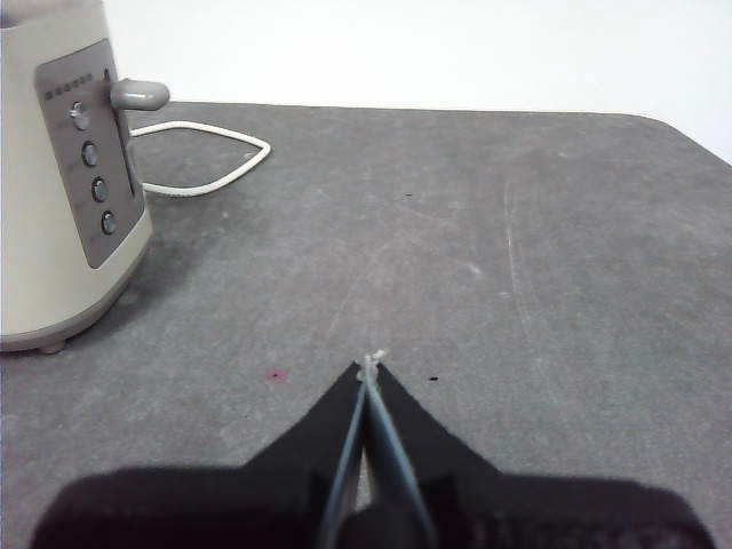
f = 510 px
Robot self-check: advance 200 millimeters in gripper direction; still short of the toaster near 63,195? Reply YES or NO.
NO
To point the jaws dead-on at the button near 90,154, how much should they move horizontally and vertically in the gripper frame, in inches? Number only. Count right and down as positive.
[-6.0, -1.2]
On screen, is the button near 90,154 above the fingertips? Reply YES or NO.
YES
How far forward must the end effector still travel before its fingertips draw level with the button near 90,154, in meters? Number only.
0.168
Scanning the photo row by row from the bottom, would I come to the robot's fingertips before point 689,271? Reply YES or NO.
YES
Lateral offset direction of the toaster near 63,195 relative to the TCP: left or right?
left
